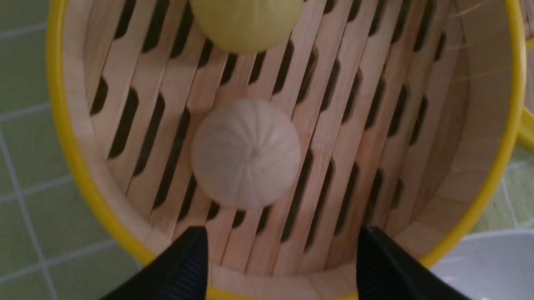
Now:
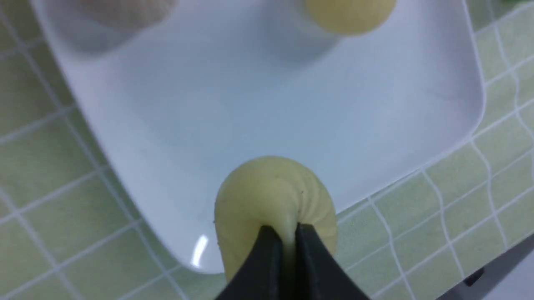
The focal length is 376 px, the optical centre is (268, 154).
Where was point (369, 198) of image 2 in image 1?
out of view
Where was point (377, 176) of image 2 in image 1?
out of view
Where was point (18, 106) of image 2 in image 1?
out of view
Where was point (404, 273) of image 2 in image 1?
out of view
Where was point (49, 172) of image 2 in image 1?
out of view
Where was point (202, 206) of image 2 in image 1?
out of view
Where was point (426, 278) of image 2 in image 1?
out of view
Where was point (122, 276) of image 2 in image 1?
out of view
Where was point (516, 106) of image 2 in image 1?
out of view
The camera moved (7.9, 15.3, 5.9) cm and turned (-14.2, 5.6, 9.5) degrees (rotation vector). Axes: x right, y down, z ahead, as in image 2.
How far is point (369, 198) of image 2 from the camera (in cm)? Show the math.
Same point in image 1: out of view, so can't triangulate
Estimated depth ≈ 28.5 cm
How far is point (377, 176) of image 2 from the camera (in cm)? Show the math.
Same point in image 1: out of view, so can't triangulate
Estimated depth ≈ 28.3 cm
